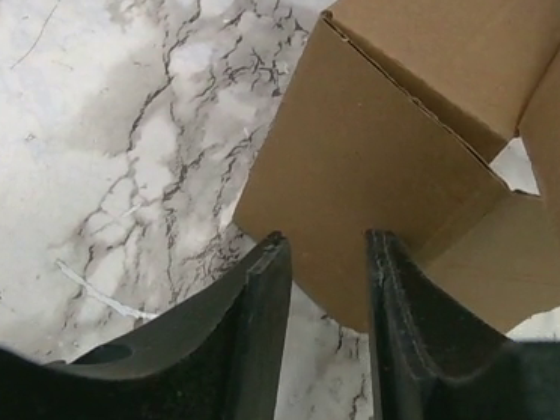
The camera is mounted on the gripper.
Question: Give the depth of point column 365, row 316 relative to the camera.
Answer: Close to 180 millimeters.

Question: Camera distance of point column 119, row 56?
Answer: I'd say 222 millimeters.

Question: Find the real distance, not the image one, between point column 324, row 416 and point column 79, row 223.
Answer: It comes to 93 millimeters.

